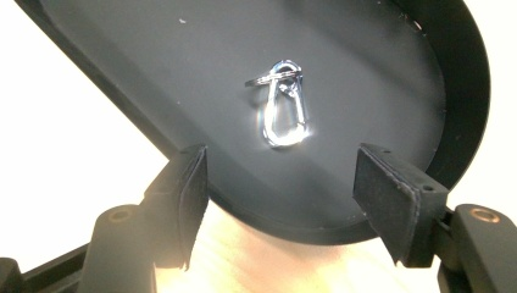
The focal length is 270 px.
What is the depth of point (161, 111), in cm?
15.5
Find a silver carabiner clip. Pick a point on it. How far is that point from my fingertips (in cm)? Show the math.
Where the fingertips would meet: pixel (279, 161), depth ≈ 11.2 cm
Silver carabiner clip: pixel (282, 79), depth ≈ 15.4 cm
Forward = object depth - fingertip depth = 15.4 - 11.2 = 4.2 cm
Right of the fingertips ≈ 0.5 cm
Down from the fingertips ≈ -4.5 cm
Distance = √(forward² + right² + down²) = √(4.2² + 0.5² + (-4.5)²) = 6.2 cm
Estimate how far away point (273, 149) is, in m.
0.149
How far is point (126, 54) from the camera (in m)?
0.161
